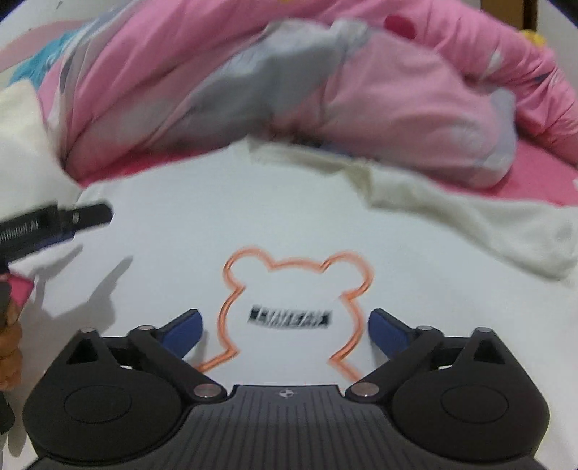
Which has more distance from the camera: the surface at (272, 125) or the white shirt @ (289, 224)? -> the surface at (272, 125)
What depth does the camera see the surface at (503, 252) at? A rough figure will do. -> 0.18 metres
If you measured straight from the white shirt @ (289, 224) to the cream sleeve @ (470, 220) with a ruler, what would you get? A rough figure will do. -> 0.16 metres
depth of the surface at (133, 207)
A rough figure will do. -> 0.24 metres
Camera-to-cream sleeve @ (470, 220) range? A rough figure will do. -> 0.20 metres
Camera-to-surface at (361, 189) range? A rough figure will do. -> 0.23 metres
